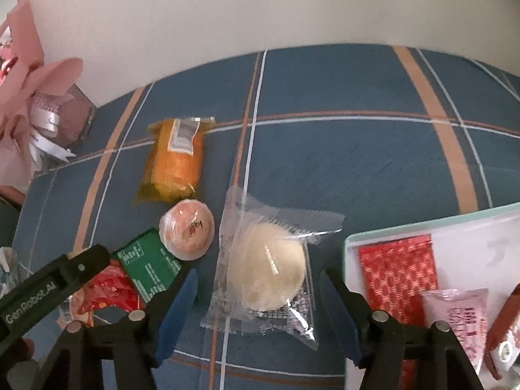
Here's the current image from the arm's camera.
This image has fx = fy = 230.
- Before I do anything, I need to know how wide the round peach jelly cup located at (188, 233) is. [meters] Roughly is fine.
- roughly 0.05 m
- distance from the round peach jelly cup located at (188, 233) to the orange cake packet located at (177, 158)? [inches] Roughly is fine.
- Looks like 3 in.
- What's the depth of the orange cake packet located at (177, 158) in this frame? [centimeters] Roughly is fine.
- About 19 cm.
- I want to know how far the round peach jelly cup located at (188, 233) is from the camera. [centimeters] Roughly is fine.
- About 18 cm.
